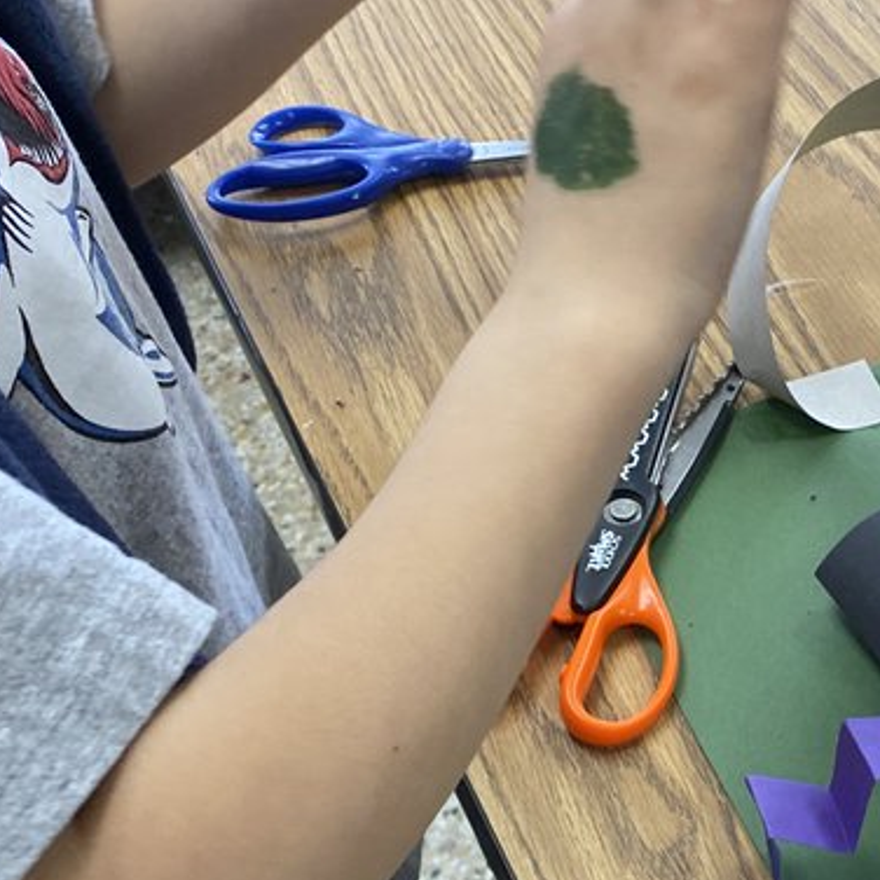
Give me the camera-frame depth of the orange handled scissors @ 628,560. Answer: Around 77.5 cm
